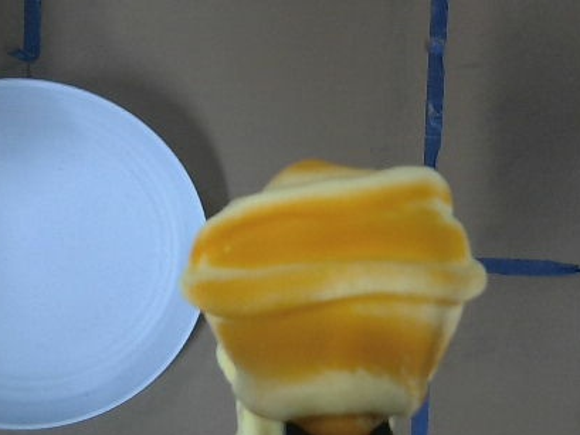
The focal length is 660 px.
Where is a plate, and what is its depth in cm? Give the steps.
Position in the image: (10, 257)
Edges: (3, 427), (24, 80)
Span in pixels = sqrt((24 - 3)^2 + (427 - 80)^2) = 348 px
Real span ≈ 20.9 cm
Depth = focal length * real span / span in pixels = 660 * 20.9 / 348 = 39.6 cm
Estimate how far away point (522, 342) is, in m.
0.404
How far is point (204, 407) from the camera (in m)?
0.409
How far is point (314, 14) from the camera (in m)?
0.396
